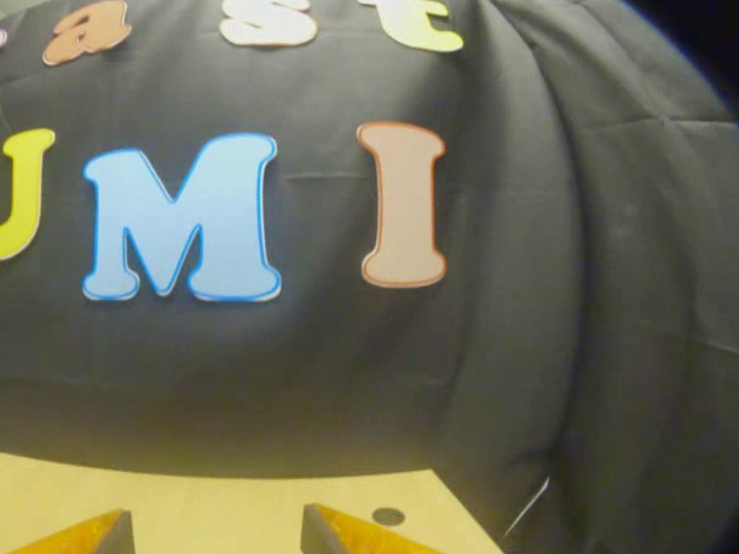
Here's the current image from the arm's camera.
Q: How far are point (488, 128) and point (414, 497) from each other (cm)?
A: Roughly 72.7 cm.
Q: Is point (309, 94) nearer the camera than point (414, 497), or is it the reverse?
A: Point (414, 497), I think.
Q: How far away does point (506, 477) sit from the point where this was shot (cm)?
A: Point (506, 477) sits about 70.6 cm away.
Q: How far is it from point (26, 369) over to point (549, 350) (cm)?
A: approx 100.1 cm
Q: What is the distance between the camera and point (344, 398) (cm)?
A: I'd say 61.1 cm.
